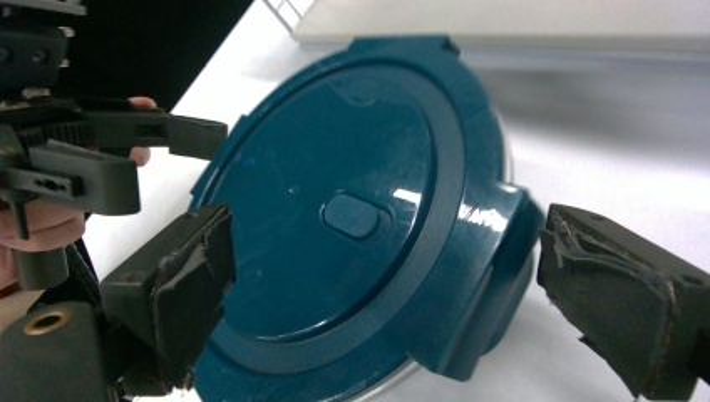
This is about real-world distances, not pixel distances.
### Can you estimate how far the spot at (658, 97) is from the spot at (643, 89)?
0.7 centimeters

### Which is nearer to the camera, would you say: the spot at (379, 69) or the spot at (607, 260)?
The spot at (607, 260)

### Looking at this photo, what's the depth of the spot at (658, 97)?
15.1 centimeters

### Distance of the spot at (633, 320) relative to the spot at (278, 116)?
14.7 centimeters

